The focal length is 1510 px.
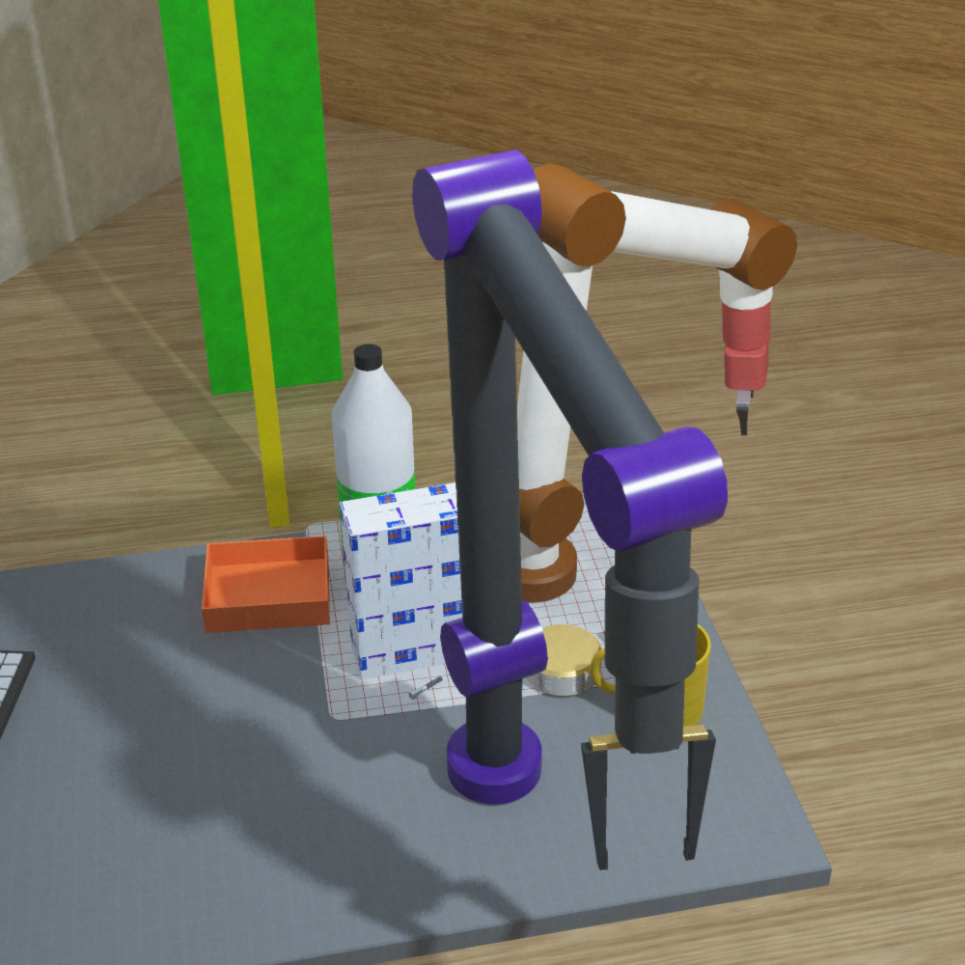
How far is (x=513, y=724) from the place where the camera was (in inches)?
57.88

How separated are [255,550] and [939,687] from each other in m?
1.615

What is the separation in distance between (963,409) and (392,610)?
8.012ft

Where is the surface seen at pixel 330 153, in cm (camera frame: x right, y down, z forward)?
(-49.6, -107.3, 491.6)

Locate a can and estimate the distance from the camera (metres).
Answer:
[566, 661], 1.615 metres

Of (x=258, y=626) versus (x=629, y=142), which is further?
(x=629, y=142)

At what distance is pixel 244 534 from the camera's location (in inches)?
129.67

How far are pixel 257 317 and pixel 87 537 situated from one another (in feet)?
2.224

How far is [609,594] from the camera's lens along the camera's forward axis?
1.113 metres

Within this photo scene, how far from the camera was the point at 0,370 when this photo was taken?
385.3cm

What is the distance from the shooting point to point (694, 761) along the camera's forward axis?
1184 millimetres

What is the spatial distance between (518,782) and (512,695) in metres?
0.101

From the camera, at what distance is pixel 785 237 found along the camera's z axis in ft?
5.618

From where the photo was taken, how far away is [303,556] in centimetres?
180.6

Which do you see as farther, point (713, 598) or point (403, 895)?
point (713, 598)

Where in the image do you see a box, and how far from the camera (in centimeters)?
(400, 577), 157.7 centimeters

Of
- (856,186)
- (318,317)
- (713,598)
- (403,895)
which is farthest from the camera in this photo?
(856,186)

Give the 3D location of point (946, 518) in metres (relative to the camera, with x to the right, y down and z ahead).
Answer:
(1.021, 0.080, 3.315)

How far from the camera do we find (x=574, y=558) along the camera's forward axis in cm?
175.9
